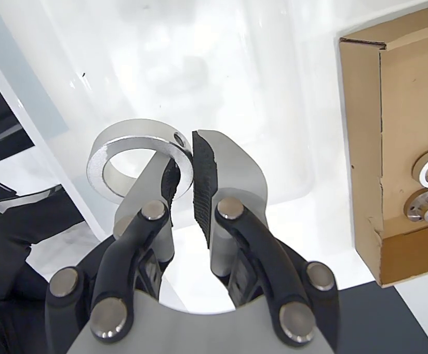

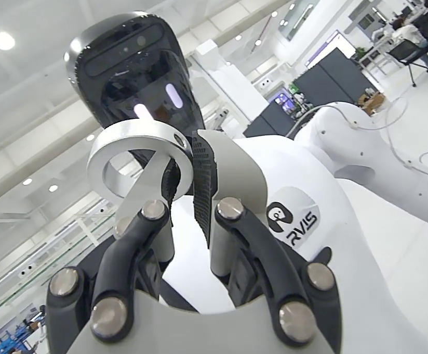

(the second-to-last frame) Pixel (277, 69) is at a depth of 244 mm.
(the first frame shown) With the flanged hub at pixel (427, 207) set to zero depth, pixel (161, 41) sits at -111 mm.
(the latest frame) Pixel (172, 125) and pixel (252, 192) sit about 279 mm from each other.
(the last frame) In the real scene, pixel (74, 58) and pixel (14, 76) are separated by 4363 mm, point to point.
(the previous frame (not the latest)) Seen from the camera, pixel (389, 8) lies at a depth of 216 mm.
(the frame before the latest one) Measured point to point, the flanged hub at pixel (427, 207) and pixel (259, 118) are 270 mm apart.
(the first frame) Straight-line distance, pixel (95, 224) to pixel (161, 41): 178 mm.
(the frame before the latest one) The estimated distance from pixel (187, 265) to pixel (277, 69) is 311 mm.
